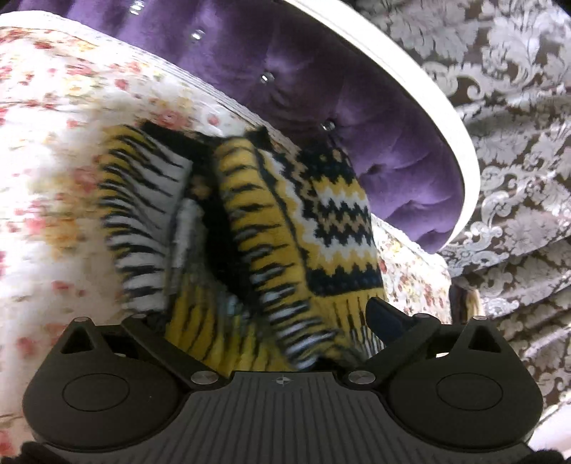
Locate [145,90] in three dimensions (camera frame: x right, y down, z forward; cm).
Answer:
(-12.6, -13.7, 19.4)

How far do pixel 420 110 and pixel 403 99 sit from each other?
0.034m

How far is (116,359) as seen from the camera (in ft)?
0.191

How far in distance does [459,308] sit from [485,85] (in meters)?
0.476

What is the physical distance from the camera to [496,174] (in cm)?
36.7

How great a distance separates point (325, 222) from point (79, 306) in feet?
0.571

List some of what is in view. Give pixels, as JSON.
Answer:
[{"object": "floral bedspread", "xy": [54, 150]}]

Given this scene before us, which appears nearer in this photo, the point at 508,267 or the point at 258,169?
the point at 258,169

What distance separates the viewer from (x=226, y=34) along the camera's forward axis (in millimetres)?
216

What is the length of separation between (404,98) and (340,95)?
0.295ft

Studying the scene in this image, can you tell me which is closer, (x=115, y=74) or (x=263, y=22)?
(x=115, y=74)

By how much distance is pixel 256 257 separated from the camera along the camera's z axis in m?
0.157

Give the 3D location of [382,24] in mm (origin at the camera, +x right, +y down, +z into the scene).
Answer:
(123, -262, 229)

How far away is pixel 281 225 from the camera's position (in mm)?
165

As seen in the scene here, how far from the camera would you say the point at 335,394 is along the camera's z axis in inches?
2.05

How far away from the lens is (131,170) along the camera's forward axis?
146 millimetres

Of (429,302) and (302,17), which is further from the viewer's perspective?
(429,302)

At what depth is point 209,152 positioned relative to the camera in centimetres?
18.7
